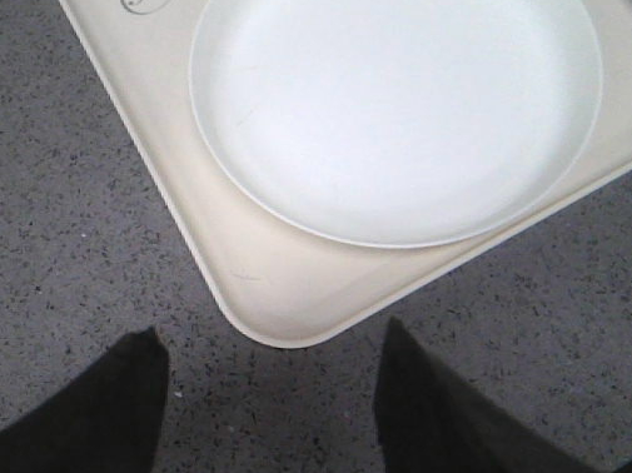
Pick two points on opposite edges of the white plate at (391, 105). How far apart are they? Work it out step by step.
Actual span ≈ 18.1 cm
Opposite edges: (193, 106), (598, 106)
Span in pixels = 598 − 193 = 405 px
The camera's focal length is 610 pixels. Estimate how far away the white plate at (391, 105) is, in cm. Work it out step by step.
Distance from the camera = focal length × actual span / span in pixels = 610 × 18.1 / 405 = 27.3 cm
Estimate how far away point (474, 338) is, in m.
0.25
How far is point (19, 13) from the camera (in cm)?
33.6
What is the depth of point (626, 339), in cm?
24.9
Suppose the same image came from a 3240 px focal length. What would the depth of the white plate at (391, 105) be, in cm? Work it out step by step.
Distance from the camera = focal length × actual span / span in pixels = 3240 × 18.1 / 405 = 144.8 cm
